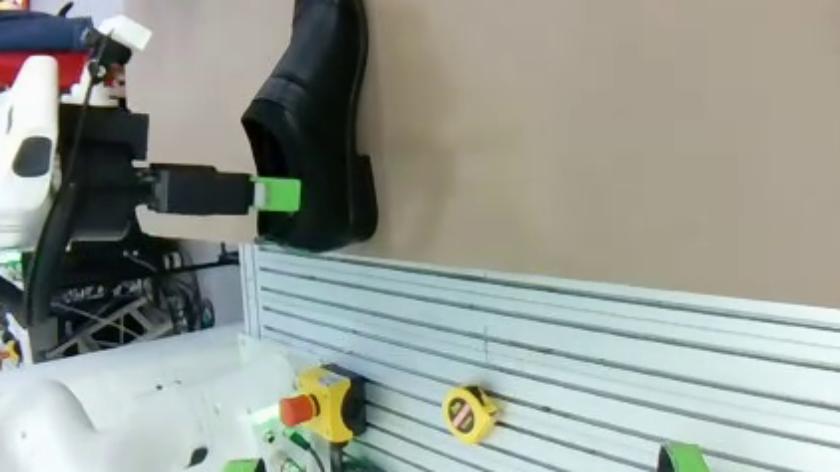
If I'm facing the camera, should I look to my left or right of the yellow tape measure to find the shoe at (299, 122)?
=> right
If a push sent the yellow tape measure sliding toward the shoe, which direction would it head from the camera's viewpoint, left or right?
=> left
In OpenGL-style texture coordinates with v = 0 at the bottom of the image, which has the greater v, the yellow tape measure or the shoe?
=> the shoe
